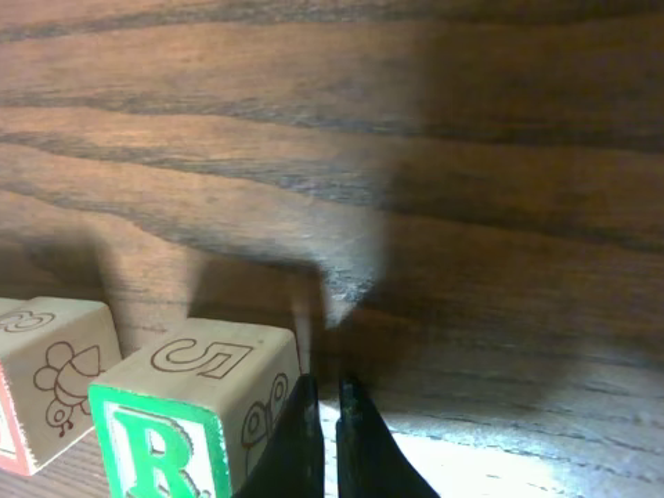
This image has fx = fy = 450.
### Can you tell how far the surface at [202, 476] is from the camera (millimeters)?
~77 mm

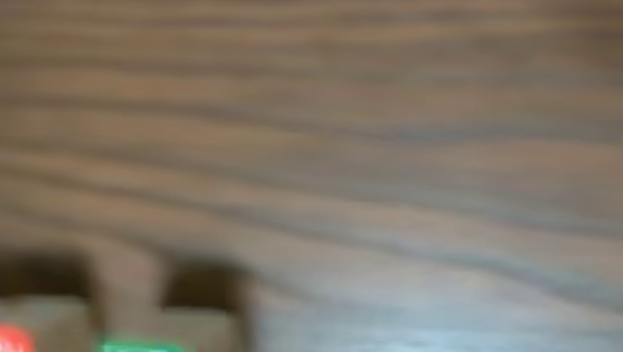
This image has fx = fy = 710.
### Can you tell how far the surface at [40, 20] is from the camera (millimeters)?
~238 mm

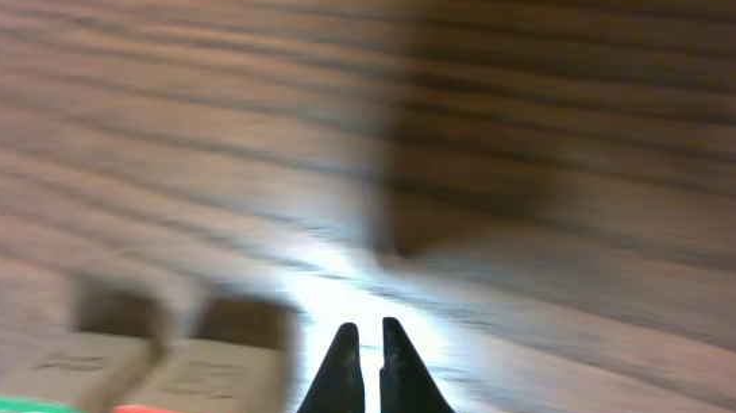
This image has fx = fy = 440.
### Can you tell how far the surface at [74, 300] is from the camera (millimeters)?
~135 mm

